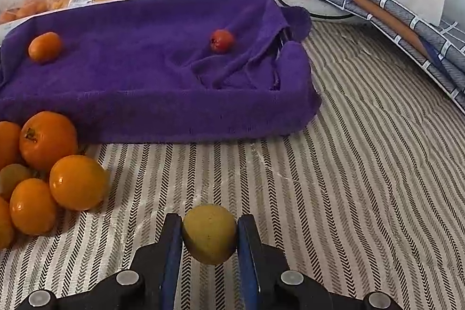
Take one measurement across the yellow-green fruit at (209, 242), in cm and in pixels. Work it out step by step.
Physical size ≈ 2.5 cm
Edge pixels: (209, 203), (209, 265)
Apparent size = 265 - 203 = 62 px
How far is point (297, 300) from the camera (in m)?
0.065
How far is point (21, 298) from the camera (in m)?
0.119
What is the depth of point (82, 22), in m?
0.325
